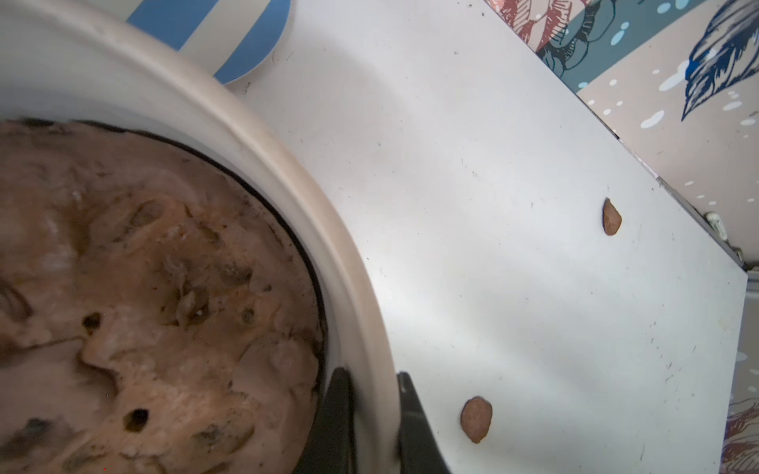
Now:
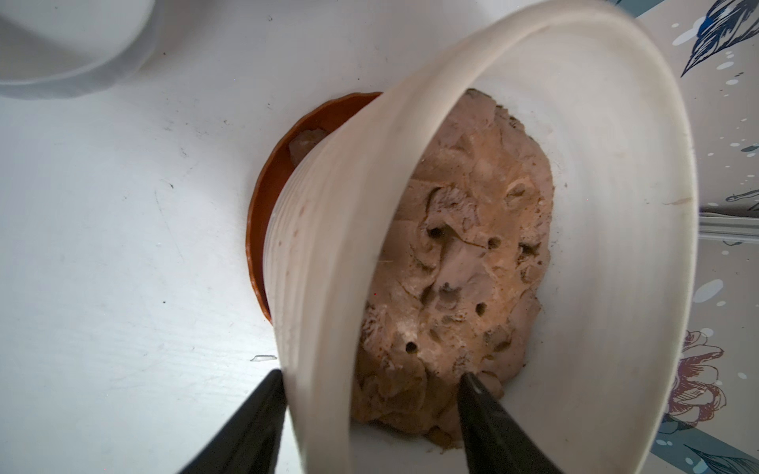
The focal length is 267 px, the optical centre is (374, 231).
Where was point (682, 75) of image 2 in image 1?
[682, 119]
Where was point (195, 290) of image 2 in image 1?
hidden
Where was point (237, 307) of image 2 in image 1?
hidden
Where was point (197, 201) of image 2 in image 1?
hidden
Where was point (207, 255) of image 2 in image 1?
hidden
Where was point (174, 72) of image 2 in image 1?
hidden
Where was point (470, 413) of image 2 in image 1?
on the gripper
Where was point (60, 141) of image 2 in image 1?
out of view
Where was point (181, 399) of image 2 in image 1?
out of view
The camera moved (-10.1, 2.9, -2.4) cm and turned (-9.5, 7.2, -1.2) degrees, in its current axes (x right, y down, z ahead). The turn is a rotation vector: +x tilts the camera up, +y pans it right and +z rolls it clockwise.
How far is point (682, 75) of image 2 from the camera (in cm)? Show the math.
Match in image 1: (682, 119)
Lens distortion: small, but non-square pixels can throw off triangulation
Depth by eye ≈ 43.3 cm
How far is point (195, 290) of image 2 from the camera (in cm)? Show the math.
Match in image 1: hidden, so can't triangulate
Depth by eye ≈ 18.7 cm
